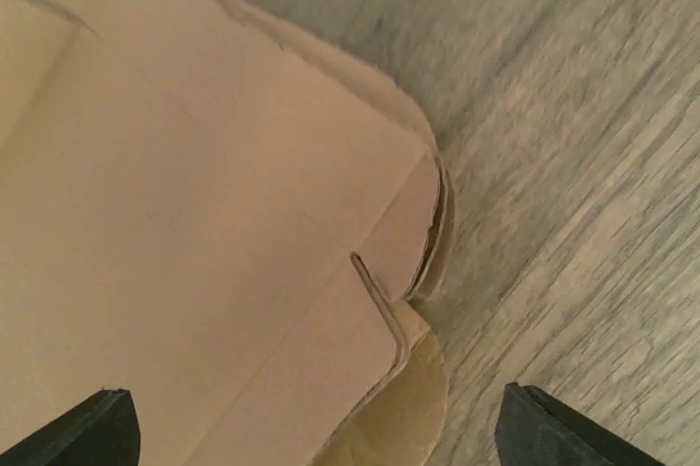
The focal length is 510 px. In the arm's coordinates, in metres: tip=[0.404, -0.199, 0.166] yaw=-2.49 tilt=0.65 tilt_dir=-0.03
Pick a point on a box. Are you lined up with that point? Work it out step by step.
Box: at (169, 198)
Going straight down, the gripper lands at: (492, 296)
Offset right in the image ≈ -0.170 m
Offset up in the image ≈ 0.047 m
Image right, in the arm's axes = (cos(yaw), sin(yaw)) = (cos(-2.49), sin(-2.49)) = (-0.795, -0.606)
Image up, in the arm's axes = (-sin(yaw), cos(yaw)) = (0.606, -0.795)
Move = offset right · image right + offset up · image up = -0.170 · (-0.795, -0.606) + 0.047 · (0.606, -0.795) = (0.164, 0.066) m
Target = tip + move = (0.404, -0.199) + (0.164, 0.066) = (0.568, -0.133) m
Length of the move = √(0.164² + 0.066²) = 0.177 m
Lined up (within 0.02 m)? 0.177 ≥ 0.02, so no
